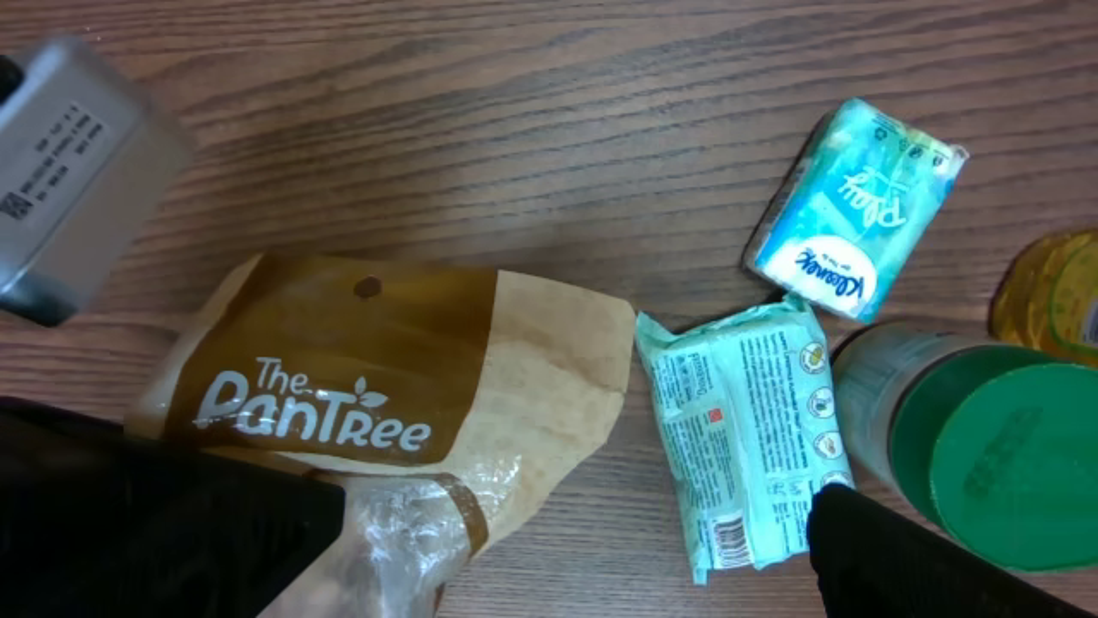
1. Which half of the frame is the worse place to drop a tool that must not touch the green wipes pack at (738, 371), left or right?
right
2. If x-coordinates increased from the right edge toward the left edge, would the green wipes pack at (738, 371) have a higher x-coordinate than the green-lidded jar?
yes
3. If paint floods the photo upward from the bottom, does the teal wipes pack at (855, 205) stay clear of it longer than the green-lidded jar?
yes
